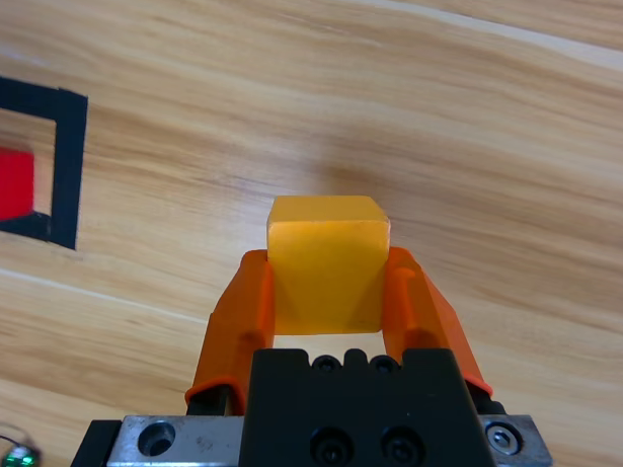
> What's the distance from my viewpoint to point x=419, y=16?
8.6 in
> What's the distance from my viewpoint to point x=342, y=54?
9.0 in
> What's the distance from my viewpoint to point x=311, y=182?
9.7 in
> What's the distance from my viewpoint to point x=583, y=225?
9.4 in
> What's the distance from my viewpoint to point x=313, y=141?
9.5 in
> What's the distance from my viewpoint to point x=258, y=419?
2.7 in
